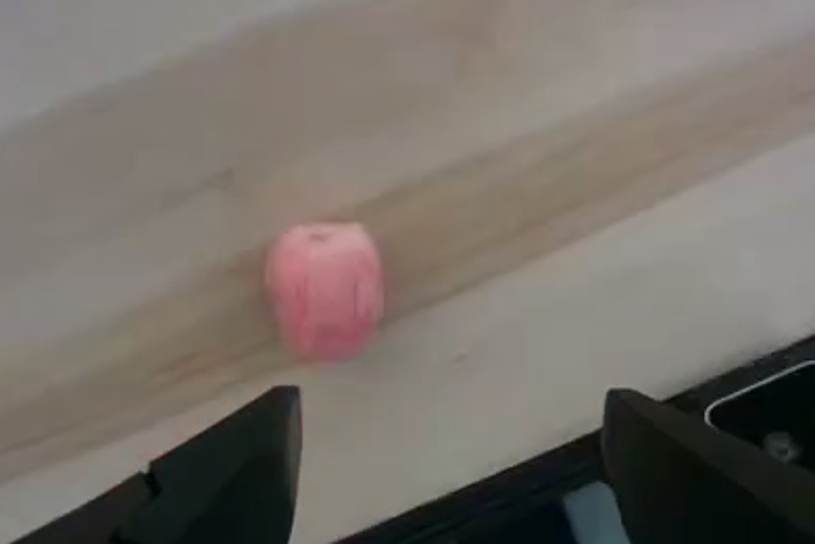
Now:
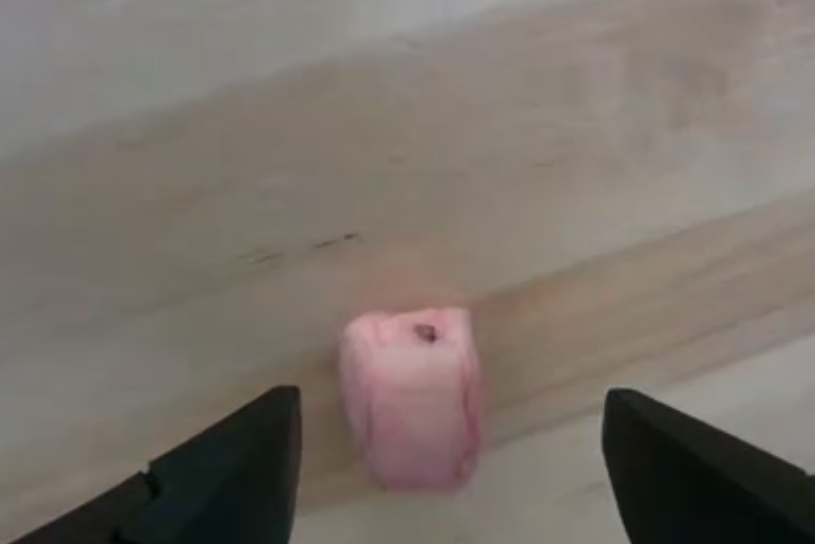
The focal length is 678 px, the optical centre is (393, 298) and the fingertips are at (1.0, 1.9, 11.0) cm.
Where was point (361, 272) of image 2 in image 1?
[266, 193]
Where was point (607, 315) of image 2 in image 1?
[460, 211]
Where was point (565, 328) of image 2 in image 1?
[428, 224]
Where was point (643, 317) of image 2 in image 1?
[489, 211]
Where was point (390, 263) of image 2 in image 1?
[286, 184]
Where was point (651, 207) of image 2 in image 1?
[475, 127]
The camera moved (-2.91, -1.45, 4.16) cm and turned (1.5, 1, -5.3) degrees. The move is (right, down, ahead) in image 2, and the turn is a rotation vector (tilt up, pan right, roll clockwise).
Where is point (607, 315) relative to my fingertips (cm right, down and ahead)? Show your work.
Same point in image 1: (460, 211)
Lens distortion: small
Corrected for the turn = (460, 211) rotated by (-1.5, -1, 5.3) degrees = (455, 235)
Shift in x = 455 − 607 = -152 px
Pixels from centre = 455 − 393 = 62 px
Depth = (focal length × move right − pixels from centre × move ahead) / shift = (678 × (-2.91) − 62 × 4.16) / (-152) = (-1972.98 − 257.92) / (-152) = -2230.9 / (-152) = 14.7 cm
Right of the camera = (x − centre x) × depth / focal length = (607 − 393) × 14.7 / 678 = 4.6 cm
Down from the camera = (y − centre y) × depth / focal length = (315 − 298) × 14.7 / 678 = 0.4 cm
From the fingertips = (right, down, depth) − fingertips = (4.6, 0.4, 14.7) − (1.0, 1.9, 11.0) = (3.6, -1.5, 3.7) cm
Would the fingertips close on that exact spot? no
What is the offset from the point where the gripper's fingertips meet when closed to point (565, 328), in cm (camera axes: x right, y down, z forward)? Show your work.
Same point in image 1: (428, 224)
Lens distortion: small
Corrected for the turn = (428, 224) rotated by (-1.5, -1, 5.3) degrees = (422, 245)
Shift in x = 422 − 565 = -143 px
Pixels from centre = 422 − 393 = 29 px
Depth = (focal length × move right − pixels from centre × move ahead) / shift = (678 × (-2.91) − 29 × 4.16) / (-143) = (-1972.98 − 120.64) / (-143) = -2093.62 / (-143) = 14.6 cm
Right of the camera = (x − centre x) × depth / focal length = (565 − 393) × 14.6 / 678 = 3.7 cm
Down from the camera = (y − centre y) × depth / focal length = (328 − 298) × 14.6 / 678 = 0.6 cm
From the fingertips = (right, down, depth) − fingertips = (3.7, 0.6, 14.6) − (1.0, 1.9, 11.0) = (2.7, -1.3, 3.6) cm
Would the fingertips close on that exact spot? no
